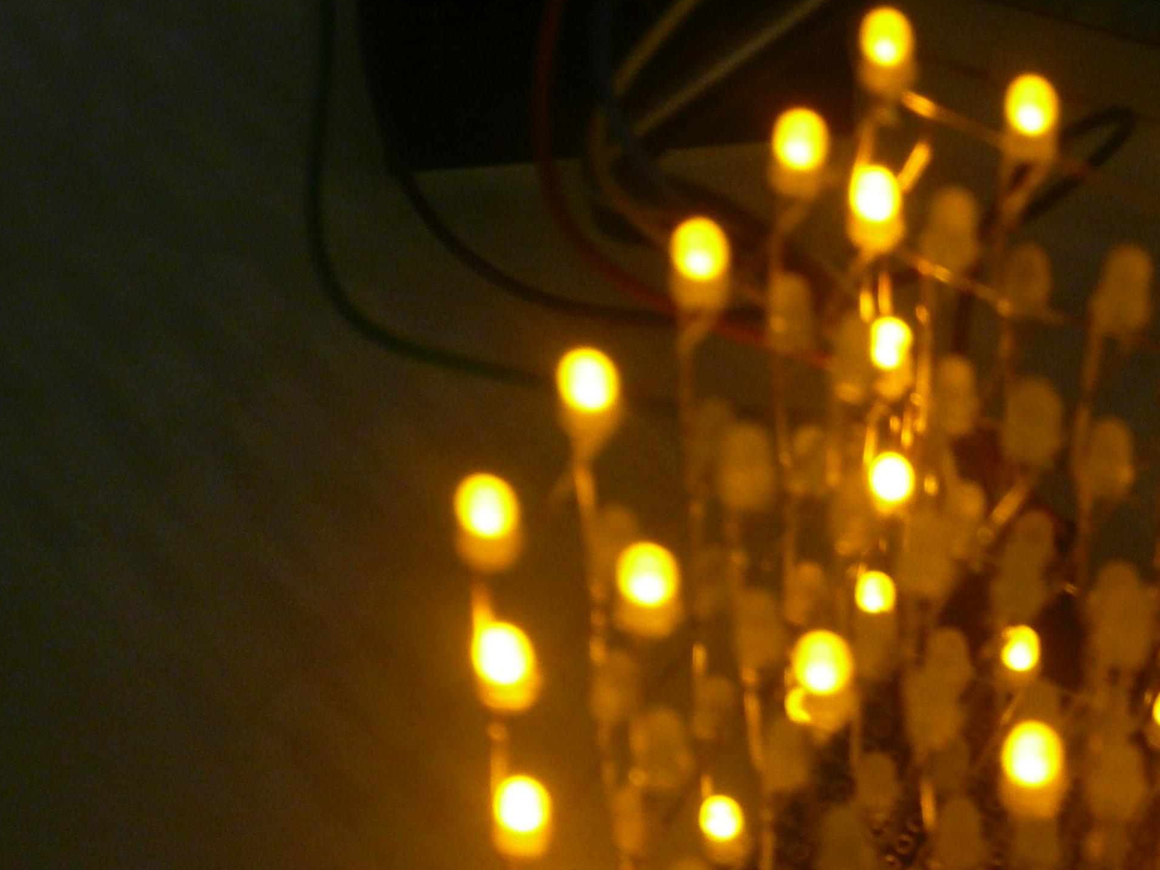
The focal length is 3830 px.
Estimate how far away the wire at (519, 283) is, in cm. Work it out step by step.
Edge pixels: (392, 170), (654, 324)
Actual size: about 2.9 cm
Size in the image = sqrt((654 - 392)^2 + (324 - 170)^2) = 304 px
Distance = focal length * actual size / size in the image = 3830 * 2.9 / 304 = 36.5 cm
